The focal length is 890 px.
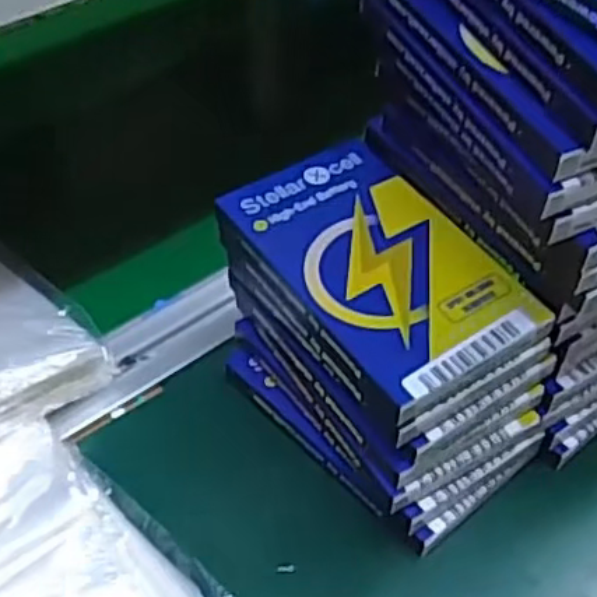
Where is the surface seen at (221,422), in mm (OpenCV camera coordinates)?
(-37, 60, 425)

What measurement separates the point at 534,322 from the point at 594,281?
0.030 m

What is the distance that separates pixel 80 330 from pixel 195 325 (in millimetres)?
64

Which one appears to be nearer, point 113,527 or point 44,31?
point 113,527

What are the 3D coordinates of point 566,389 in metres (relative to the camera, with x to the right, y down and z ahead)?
(0.115, 0.039, 0.379)

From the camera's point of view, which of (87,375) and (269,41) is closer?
(87,375)

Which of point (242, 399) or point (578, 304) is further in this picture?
point (242, 399)

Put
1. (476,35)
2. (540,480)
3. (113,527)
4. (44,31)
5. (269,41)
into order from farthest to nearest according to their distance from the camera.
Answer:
(269,41) → (44,31) → (540,480) → (113,527) → (476,35)

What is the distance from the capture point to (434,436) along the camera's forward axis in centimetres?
34.5

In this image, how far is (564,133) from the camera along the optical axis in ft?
0.960

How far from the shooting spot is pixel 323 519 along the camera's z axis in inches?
15.12

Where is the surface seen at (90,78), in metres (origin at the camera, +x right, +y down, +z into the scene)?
(-0.198, -0.208, 0.875)

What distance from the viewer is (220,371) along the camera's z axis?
43.9 centimetres

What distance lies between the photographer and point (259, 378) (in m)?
0.424

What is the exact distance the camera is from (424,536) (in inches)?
14.53

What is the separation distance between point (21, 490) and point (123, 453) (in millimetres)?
57

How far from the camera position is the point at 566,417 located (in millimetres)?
392

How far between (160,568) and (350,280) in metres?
0.139

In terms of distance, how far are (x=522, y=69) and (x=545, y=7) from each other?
23mm

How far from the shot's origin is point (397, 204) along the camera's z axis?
1.287 feet

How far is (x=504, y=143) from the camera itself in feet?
1.026

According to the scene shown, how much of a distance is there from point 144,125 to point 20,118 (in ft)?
0.386

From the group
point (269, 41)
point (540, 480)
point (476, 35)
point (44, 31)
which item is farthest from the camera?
point (269, 41)
